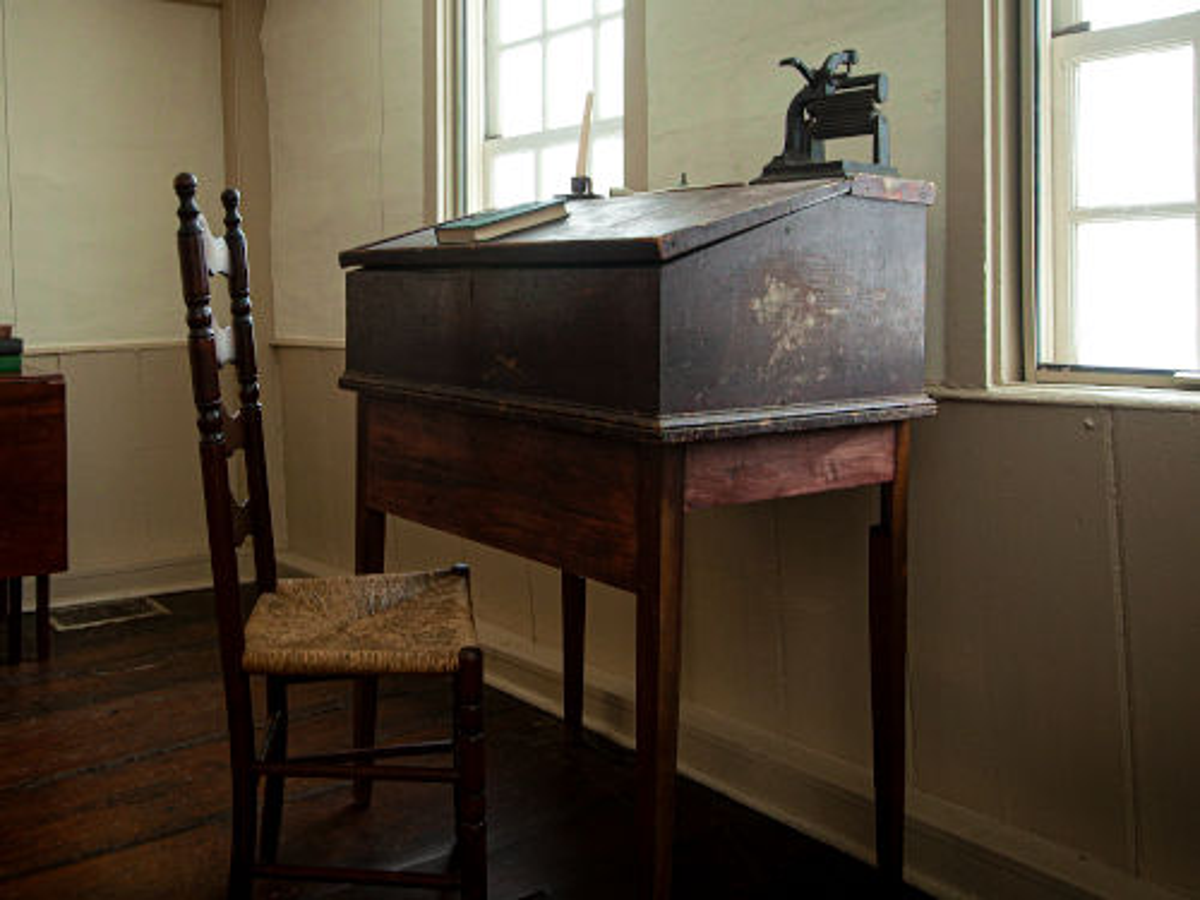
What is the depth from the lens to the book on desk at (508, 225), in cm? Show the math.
Opposite edges: (435, 236), (567, 210)
Real span parallel to the image plane ≈ 23.5 cm
Apparent span = √((567 - 435)² + (236 - 210)²) = 135 px
Focal length ≈ 1230 px
Distance from the camera = focal length × real span / apparent span = 1230 × 23.5 / 135 = 214.1 cm
